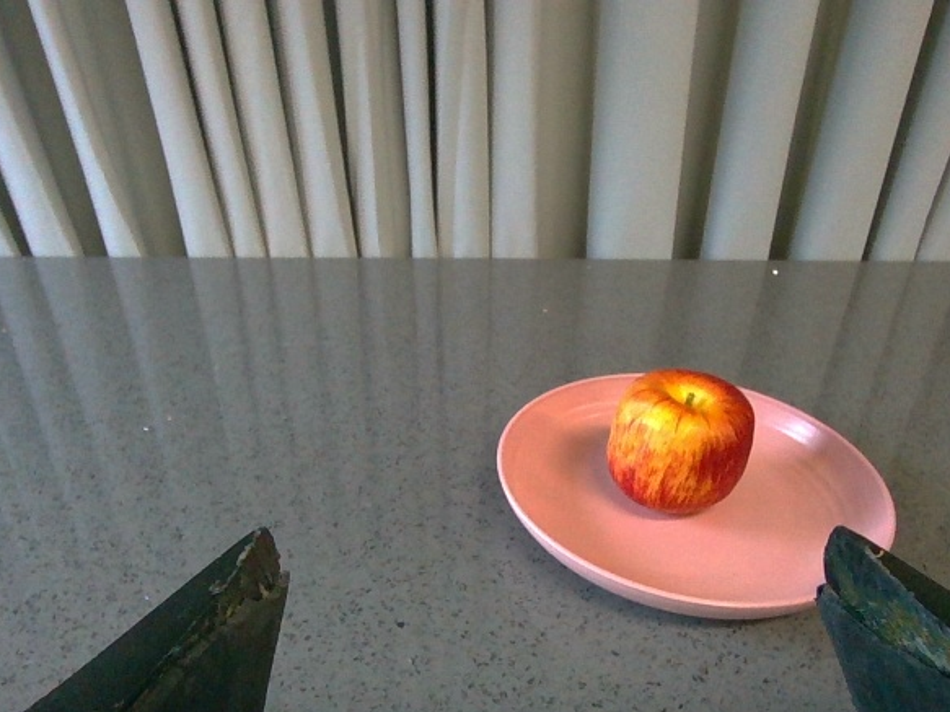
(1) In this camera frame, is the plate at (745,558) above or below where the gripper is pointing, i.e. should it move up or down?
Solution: That's a move down.
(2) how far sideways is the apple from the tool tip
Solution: Should be 8.5 centimetres right.
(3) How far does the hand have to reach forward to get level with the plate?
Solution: Looks like 15.3 centimetres.
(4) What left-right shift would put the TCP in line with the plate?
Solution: Roughly 11.7 centimetres right.
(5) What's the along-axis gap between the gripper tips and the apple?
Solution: The apple: 17.8 centimetres.
